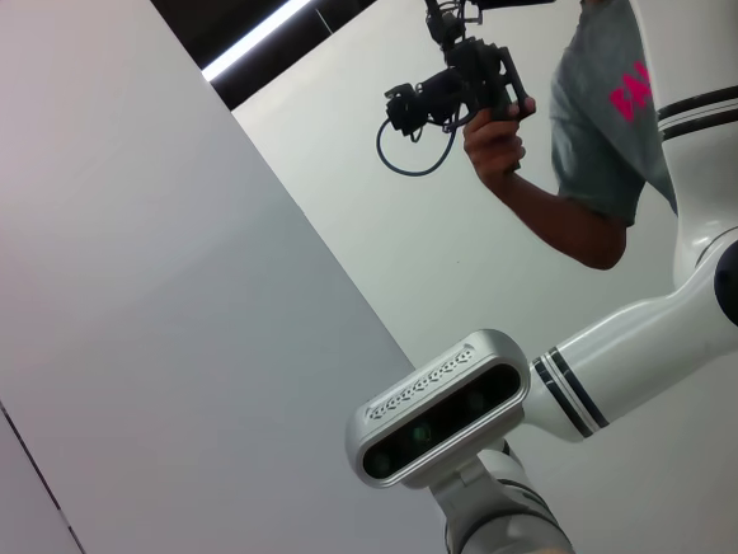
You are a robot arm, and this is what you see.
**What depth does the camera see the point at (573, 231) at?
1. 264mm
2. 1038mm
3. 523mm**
2.

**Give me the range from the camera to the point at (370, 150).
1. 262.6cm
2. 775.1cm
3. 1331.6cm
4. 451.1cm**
1.

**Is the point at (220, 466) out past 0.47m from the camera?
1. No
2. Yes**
2.

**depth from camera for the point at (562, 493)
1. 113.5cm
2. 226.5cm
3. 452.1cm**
2.

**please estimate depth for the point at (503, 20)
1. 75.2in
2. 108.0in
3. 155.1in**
2.

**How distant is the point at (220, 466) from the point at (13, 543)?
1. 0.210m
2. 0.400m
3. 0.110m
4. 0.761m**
1.

